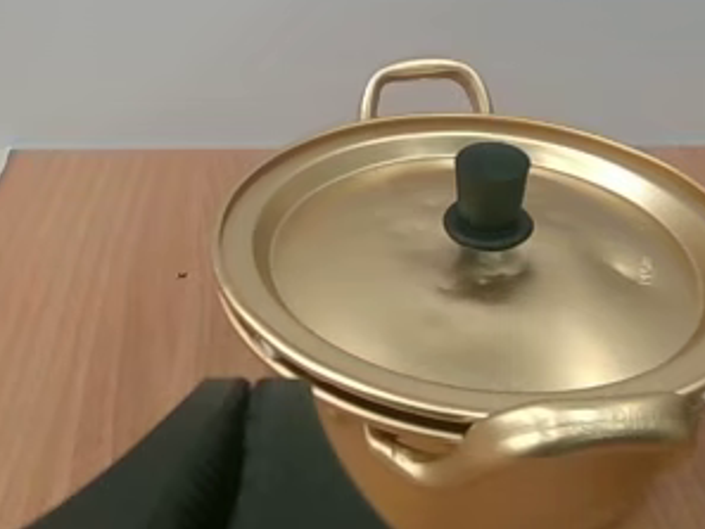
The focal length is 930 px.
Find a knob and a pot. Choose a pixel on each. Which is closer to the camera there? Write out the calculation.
Knob: pixel (487, 198), depth ~ 27.1 cm
Pot: pixel (528, 506), depth ~ 24.5 cm
Depths: 24.5 < 27.1
Closer: pot
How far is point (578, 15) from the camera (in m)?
0.466
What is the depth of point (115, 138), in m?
0.488
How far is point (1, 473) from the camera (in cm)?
29.7
